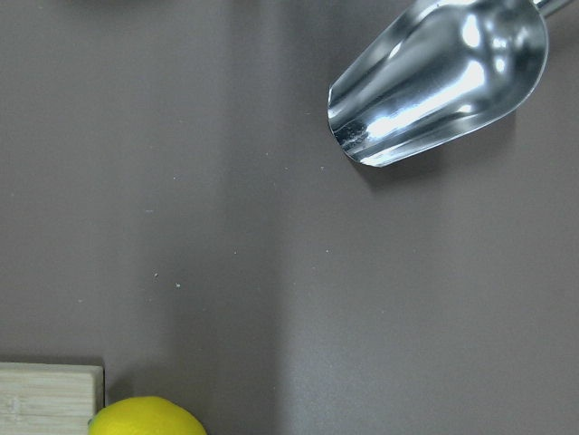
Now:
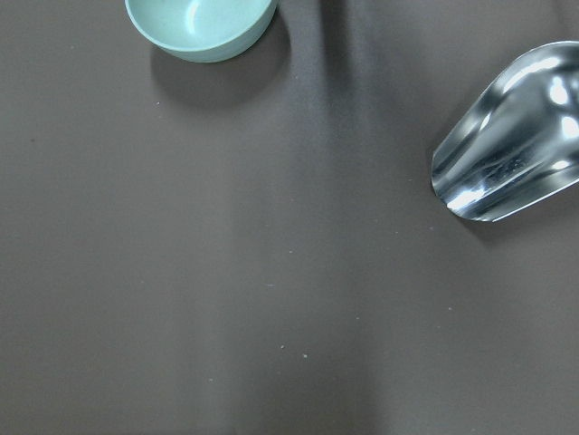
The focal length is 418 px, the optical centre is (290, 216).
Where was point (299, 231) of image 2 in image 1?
[185, 157]
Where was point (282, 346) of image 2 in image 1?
[157, 273]
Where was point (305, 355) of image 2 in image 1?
[179, 283]
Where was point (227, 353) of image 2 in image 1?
[101, 276]
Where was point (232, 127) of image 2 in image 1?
[122, 30]
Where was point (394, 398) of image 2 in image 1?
[262, 330]
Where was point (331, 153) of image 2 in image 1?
[227, 74]
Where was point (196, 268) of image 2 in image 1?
[73, 186]
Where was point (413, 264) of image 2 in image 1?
[297, 202]
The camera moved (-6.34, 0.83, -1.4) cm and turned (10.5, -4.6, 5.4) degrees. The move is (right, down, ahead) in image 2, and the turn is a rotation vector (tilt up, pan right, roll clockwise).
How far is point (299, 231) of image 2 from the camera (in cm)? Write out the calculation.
Same point in image 1: (185, 157)
Lens distortion: small
With the camera's turn undone = (185, 157) rotated by (-10.5, 4.6, -5.4) degrees = (219, 243)
Disparity in x = 219 − 299 = -80 px
Pixels from centre = 219 − 290 = -71 px
Depth = (focal length × move right − pixels from centre × move ahead) / disparity = (418 × (-6.34) − (-71) × (-1.4)) / (-80) = (-2650.12 − 99.4) / (-80) = -2749.52 / (-80) = 34.4 cm
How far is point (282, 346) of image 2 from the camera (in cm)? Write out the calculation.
Same point in image 1: (157, 273)
Lens distortion: small
With the camera's turn undone = (157, 273) rotated by (-10.5, 4.6, -5.4) degrees = (198, 363)
Disparity in x = 198 − 282 = -84 px
Pixels from centre = 198 − 290 = -92 px
Depth = (focal length × move right − pixels from centre × move ahead) / disparity = (418 × (-6.34) − (-92) × (-1.4)) / (-84) = (-2650.12 − 128.8) / (-84) = -2778.92 / (-84) = 33.1 cm
